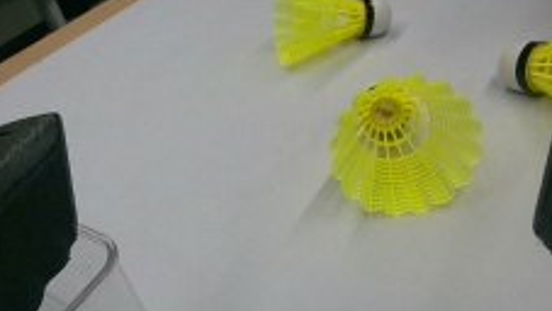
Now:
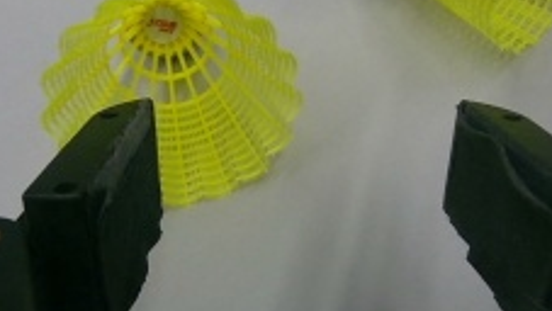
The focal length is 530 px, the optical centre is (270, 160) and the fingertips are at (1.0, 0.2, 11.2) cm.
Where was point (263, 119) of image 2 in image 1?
[452, 167]
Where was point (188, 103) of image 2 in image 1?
[398, 159]
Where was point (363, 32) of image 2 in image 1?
[520, 130]
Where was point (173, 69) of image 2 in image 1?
[388, 140]
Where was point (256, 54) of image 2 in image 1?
[452, 126]
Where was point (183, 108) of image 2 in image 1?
[395, 162]
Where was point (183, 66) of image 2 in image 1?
[395, 139]
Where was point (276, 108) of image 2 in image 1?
[462, 159]
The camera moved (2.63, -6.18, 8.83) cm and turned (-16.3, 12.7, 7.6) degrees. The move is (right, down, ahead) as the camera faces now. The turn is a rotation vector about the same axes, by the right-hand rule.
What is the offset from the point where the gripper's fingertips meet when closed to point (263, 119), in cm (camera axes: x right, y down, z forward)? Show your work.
In image 1: (452, 167)
Lens distortion: small
Corrected for the turn = (452, 167) rotated by (16.3, -12.7, -7.6) degrees = (322, -1)
Shift in y = -1 − 119 = -120 px
Pixels from centre = -1 − 160 = -161 px
Depth = (focal length × move down − pixels from centre × move ahead) ÷ shift = (530 × (-6.18) − (-161) × 8.83) ÷ (-120) = (-3275.4 − (-1421.63)) ÷ (-120) = -1853.77 ÷ (-120) = 15.4 cm
Right of the camera = (x − centre x) × depth ÷ focal length = (263 − 270) × 15.4 ÷ 530 = -0.2 cm
Down from the camera = (y − centre y) × depth ÷ focal length = (119 − 160) × 15.4 ÷ 530 = -1.2 cm
From the fingertips = (right, down, depth) − fingertips = (-0.2, -1.2, 15.4) − (1.0, 0.2, 11.2) = (-1.2, -1.4, 4.2) cm
Would the fingertips close on that exact spot? no
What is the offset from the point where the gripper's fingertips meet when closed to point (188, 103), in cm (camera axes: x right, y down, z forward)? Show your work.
In image 1: (398, 159)
Lens distortion: small
Corrected for the turn = (398, 159) rotated by (16.3, -12.7, -7.6) degrees = (269, -4)
Shift in y = -4 − 103 = -107 px
Pixels from centre = -4 − 160 = -164 px
Depth = (focal length × move down − pixels from centre × move ahead) ÷ shift = (530 × (-6.18) − (-164) × 8.83) ÷ (-107) = (-3275.4 − (-1448.12)) ÷ (-107) = -1827.28 ÷ (-107) = 17.1 cm
Right of the camera = (x − centre x) × depth ÷ focal length = (188 − 270) × 17.1 ÷ 530 = -2.6 cm
Down from the camera = (y − centre y) × depth ÷ focal length = (103 − 160) × 17.1 ÷ 530 = -1.8 cm
From the fingertips = (right, down, depth) − fingertips = (-2.6, -1.8, 17.1) − (1.0, 0.2, 11.2) = (-3.6, -2.0, 5.9) cm
Would the fingertips close on that exact spot? no
